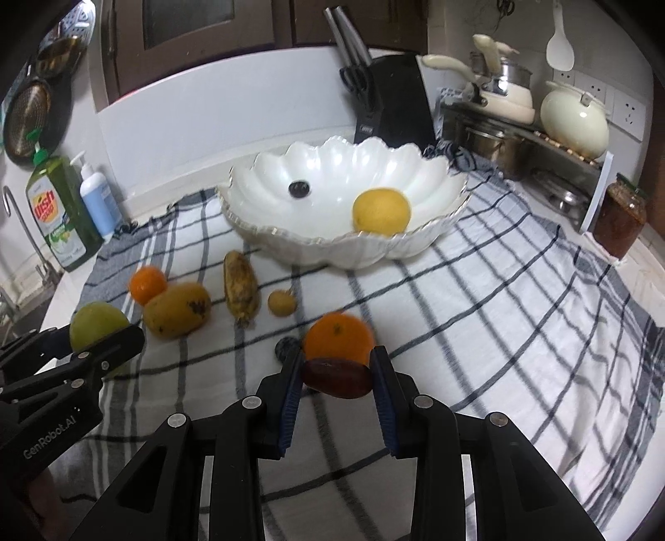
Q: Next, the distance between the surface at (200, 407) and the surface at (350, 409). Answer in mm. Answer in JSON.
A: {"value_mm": 111}
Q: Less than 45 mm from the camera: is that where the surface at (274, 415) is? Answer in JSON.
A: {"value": false}
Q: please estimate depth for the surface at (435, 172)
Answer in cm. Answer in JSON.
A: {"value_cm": 30.1}
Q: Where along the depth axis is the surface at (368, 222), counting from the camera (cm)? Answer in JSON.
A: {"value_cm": 23.9}
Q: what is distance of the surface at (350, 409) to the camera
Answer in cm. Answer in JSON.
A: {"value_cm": 15.8}
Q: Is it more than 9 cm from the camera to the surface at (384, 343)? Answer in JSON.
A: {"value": true}
